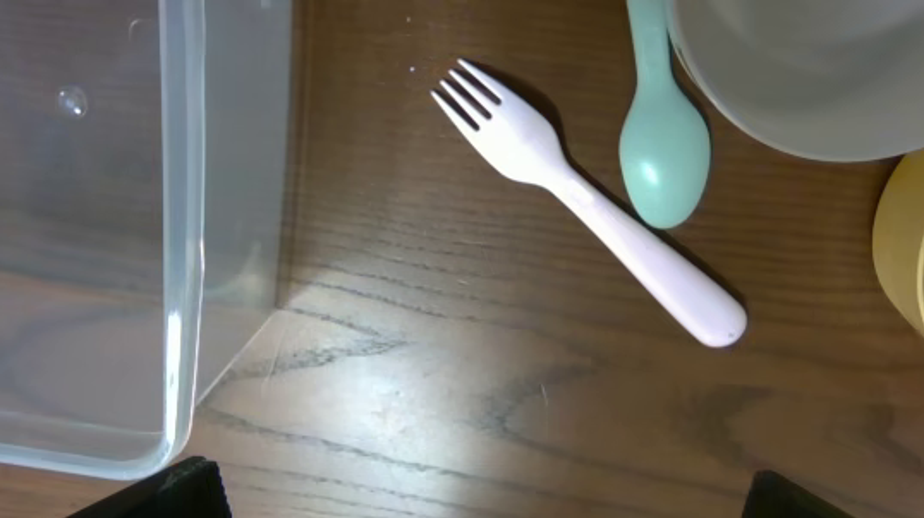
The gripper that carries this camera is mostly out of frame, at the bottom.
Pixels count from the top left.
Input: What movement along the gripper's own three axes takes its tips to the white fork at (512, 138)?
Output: Travel 13 mm right, 42 mm up and 143 mm forward.
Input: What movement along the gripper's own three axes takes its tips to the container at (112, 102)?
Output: Travel 145 mm left, 54 mm up and 160 mm forward.
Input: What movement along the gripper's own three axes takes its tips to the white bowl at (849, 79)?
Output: Travel 135 mm right, 63 mm up and 146 mm forward.
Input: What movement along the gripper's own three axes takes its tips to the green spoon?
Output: Travel 69 mm right, 43 mm up and 142 mm forward.
